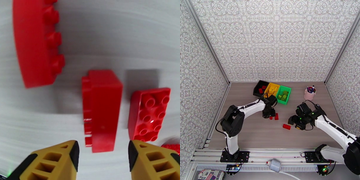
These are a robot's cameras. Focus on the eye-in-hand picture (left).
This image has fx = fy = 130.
How far does the long brick located at (x=37, y=44) lie from the point of view of this shot in cm? A rough figure will do. Format: JSON
=> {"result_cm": 6}
How much more remote from the camera is the spot at (x=87, y=163) than the spot at (x=78, y=40) in cm? A rough figure will do. Format: JSON
=> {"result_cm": 7}
Could you estimate how far the stud-up brick located at (x=149, y=114) is from the camera in cm? A rough figure will do. Format: JSON
=> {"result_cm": 9}
Please tell me whether the spot at (x=171, y=118) or the spot at (x=23, y=90) is farther from the camera. Format: JSON
=> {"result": "spot at (x=171, y=118)"}
Quick one: depth of the spot at (x=18, y=124) in cm? A rough figure will do. Format: JSON
=> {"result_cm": 12}
Can you tell how far the spot at (x=174, y=35) is from the camera in cm? A rough figure will do. Format: JSON
=> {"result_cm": 9}
Estimate the distance between the camera and the spot at (x=8, y=96). Report lengths in cm. A rough figure will do. Format: JSON
=> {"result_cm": 10}
